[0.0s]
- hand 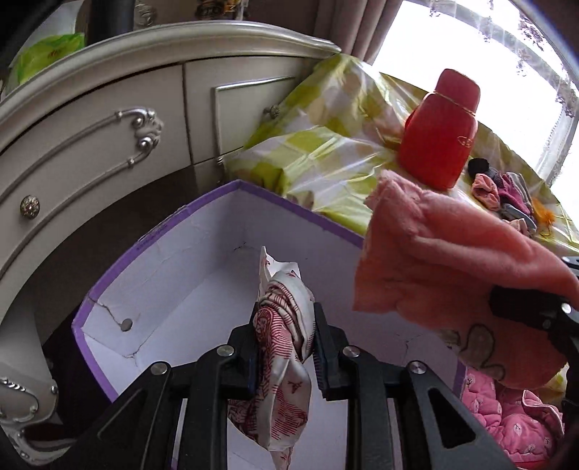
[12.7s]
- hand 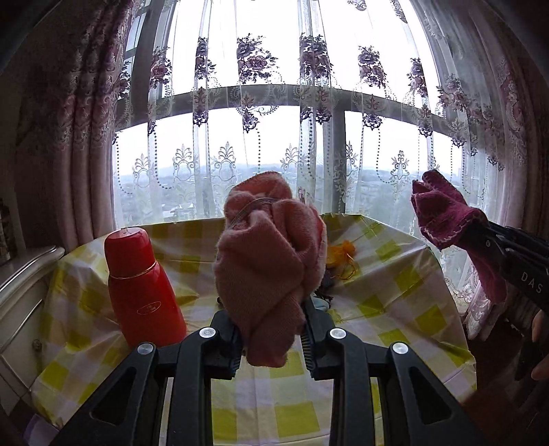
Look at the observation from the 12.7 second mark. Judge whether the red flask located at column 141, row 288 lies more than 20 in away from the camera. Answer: no
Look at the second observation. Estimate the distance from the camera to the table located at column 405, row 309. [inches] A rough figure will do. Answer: 15 in
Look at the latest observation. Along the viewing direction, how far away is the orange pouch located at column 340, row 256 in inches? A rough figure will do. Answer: 22 in
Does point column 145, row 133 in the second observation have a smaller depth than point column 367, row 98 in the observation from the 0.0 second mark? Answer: no
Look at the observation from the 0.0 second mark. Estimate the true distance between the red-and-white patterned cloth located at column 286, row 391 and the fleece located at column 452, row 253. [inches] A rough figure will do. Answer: 3 in
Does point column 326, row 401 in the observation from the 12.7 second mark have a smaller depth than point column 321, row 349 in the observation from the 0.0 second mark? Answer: no
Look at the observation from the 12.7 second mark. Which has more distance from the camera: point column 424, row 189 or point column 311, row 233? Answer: point column 424, row 189
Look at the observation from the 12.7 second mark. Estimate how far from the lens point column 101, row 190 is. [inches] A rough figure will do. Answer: 17 in
